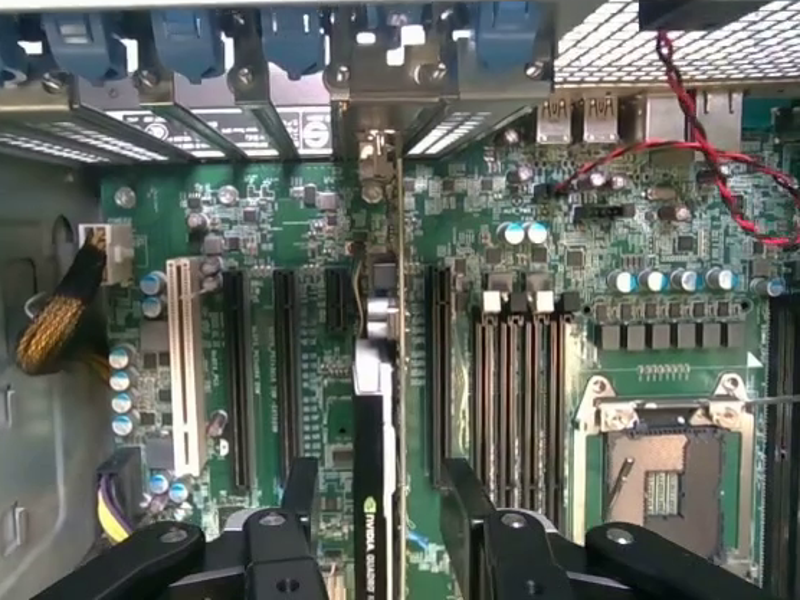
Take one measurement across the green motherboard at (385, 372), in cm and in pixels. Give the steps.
Real size: about 26.4 cm
Opposite edges: (134, 386), (767, 352)
Size in the image = sqrt((767 - 134)^2 + (386 - 352)^2) = 634 px
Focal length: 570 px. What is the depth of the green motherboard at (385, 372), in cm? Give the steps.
Distance = focal length * real size / size in the image = 570 * 26.4 / 634 = 23.7 cm
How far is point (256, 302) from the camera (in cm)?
23.3
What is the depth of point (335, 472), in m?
0.237
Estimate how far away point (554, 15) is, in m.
0.115
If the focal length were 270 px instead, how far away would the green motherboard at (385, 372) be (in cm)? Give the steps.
Distance = focal length * real size / size in the image = 270 * 26.4 / 634 = 11.2 cm
